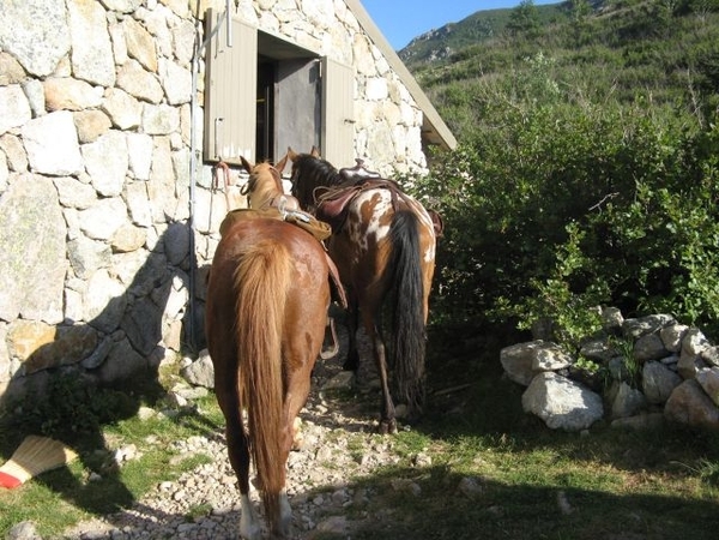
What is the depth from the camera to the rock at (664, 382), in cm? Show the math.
Edge pixels: (643, 366), (673, 389)
Actual size parallel to the image plane ≈ 25.9 cm
Size in the image = sqrt((673 - 643)^2 + (389 - 366)^2) = 38 px
Focal length ≈ 690 px
Depth = focal length * actual size / size in the image = 690 * 25.9 / 38 = 470.3 cm
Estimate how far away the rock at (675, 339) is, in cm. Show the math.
Edge pixels: (674, 323), (674, 353)
Actual size parallel to the image plane ≈ 19.9 cm
Size in the image = 353 - 323 = 30 px
Depth = focal length * actual size / size in the image = 690 * 19.9 / 30 = 457.7 cm
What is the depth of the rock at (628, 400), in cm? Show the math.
Edge pixels: (624, 381), (624, 417)
Actual size parallel to the image plane ≈ 24.2 cm
Size in the image = 417 - 381 = 36 px
Depth = focal length * actual size / size in the image = 690 * 24.2 / 36 = 463.8 cm
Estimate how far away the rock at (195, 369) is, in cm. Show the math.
Edge pixels: (206, 348), (206, 388)
Actual size parallel to the image plane ≈ 34.3 cm
Size in the image = 388 - 348 = 40 px
Depth = focal length * actual size / size in the image = 690 * 34.3 / 40 = 591.7 cm
